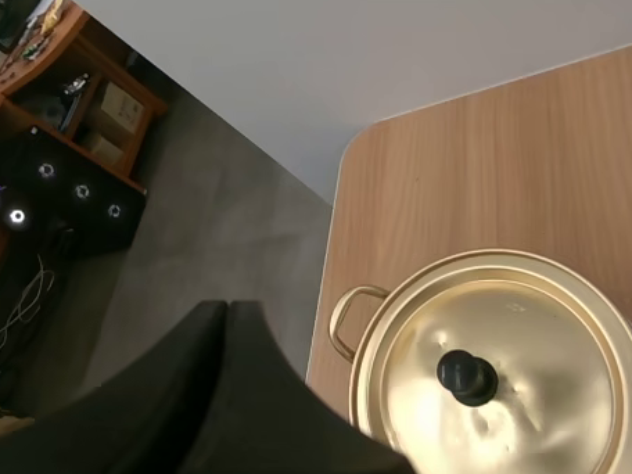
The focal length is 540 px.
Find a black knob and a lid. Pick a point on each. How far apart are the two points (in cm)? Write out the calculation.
Black knob: pixel (467, 374), depth ≈ 28.4 cm
Lid: pixel (502, 373), depth ≈ 31.1 cm
Offset across the image ≈ 3.0 cm
Depth offset = 31.1 - 28.4 = 2.7 cm
Straight-line distance = sqrt(offset across the image^2 + depth offset^2) = sqrt(3.0^2 + 2.7^2) = 4.0 cm
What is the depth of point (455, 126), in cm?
51.0
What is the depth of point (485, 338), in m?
0.33
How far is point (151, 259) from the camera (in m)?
2.22
